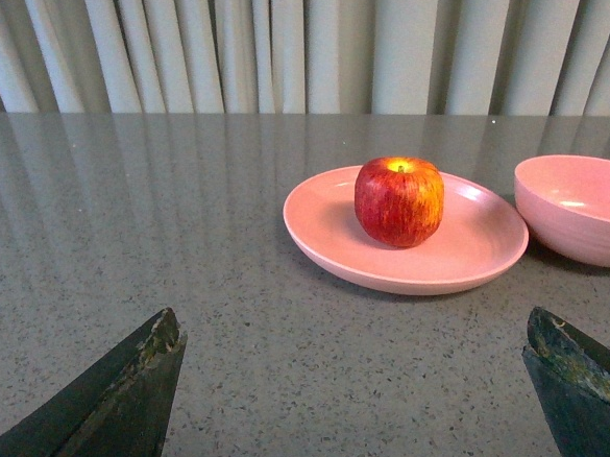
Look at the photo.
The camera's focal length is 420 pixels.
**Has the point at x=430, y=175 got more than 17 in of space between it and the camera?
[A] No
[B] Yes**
[A]

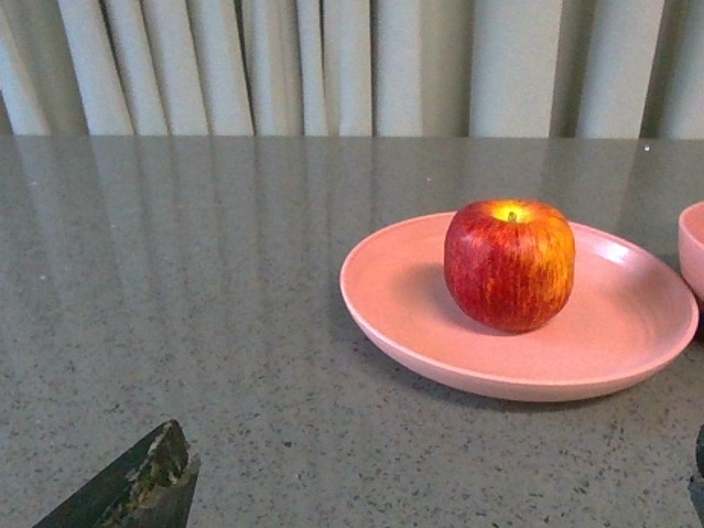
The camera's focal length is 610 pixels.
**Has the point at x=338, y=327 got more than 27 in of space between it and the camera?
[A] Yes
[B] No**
[B]

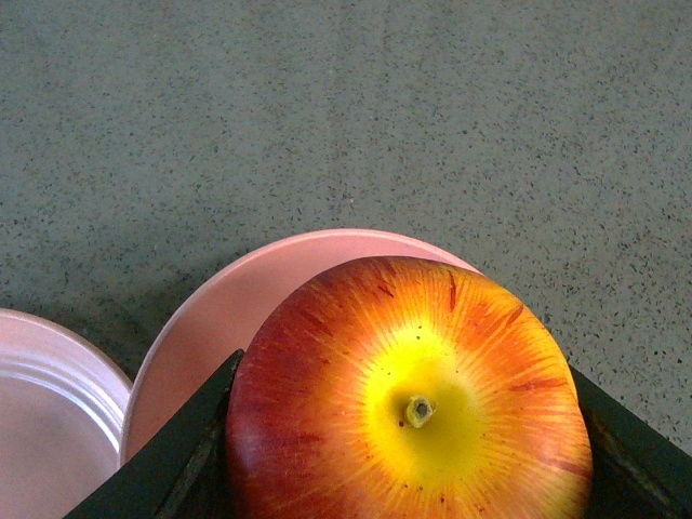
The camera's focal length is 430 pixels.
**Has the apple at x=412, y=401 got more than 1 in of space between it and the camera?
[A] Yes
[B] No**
[A]

